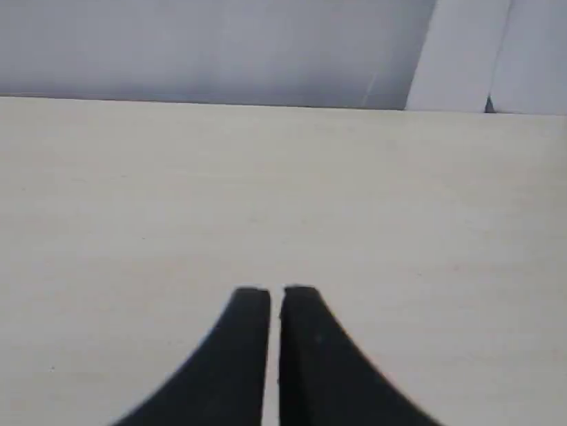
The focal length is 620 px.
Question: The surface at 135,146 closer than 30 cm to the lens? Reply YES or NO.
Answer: NO.

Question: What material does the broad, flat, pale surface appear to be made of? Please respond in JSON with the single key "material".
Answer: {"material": "wood or a wood-like laminate"}

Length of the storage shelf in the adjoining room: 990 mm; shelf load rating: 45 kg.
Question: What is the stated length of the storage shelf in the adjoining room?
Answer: 990 mm

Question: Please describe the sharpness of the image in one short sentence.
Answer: The image is somewhat soft and blurry, with little fine detail.

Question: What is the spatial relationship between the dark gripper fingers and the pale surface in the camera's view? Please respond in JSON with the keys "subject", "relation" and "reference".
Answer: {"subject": "dark gripper fingers", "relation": "in front of", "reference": "pale surface"}

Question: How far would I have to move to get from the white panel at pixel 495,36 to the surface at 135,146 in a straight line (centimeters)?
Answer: 43.0 cm.

